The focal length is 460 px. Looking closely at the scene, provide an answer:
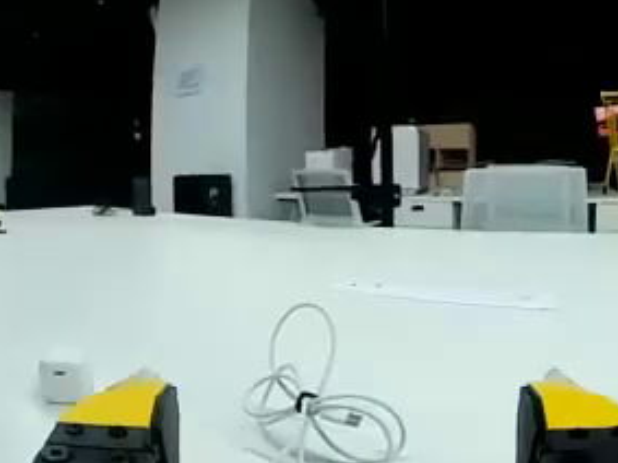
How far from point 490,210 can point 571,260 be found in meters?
0.902

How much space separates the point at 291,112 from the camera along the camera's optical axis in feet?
11.421

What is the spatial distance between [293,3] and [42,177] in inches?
123.27

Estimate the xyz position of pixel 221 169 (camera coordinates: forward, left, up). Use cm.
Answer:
(317.9, 61.4, 42.4)

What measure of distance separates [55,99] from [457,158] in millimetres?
3915

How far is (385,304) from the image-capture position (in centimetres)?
54.2

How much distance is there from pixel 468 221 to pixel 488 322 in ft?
3.987

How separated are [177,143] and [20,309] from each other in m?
3.024

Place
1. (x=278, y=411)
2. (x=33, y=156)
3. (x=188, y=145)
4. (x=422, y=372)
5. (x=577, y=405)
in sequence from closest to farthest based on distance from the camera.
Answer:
(x=577, y=405) < (x=278, y=411) < (x=422, y=372) < (x=188, y=145) < (x=33, y=156)

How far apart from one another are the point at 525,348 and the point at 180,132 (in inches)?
128.81

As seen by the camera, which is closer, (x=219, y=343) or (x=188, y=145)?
(x=219, y=343)

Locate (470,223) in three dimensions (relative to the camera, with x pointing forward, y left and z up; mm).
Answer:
(1600, -580, 18)

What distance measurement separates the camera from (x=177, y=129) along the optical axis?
130.81 inches

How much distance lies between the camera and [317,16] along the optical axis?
3651mm

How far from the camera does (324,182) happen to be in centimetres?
279.3

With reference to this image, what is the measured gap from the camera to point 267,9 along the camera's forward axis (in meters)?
3.107

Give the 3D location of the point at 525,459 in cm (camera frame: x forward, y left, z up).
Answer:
(8.7, -4.6, -5.3)

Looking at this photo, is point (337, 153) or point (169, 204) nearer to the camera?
point (337, 153)

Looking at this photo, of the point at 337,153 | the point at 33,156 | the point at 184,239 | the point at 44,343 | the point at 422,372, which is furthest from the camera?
the point at 33,156

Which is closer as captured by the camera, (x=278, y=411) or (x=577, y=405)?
(x=577, y=405)

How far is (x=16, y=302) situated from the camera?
19.60 inches

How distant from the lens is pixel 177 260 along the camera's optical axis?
2.687ft

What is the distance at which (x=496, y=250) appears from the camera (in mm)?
842
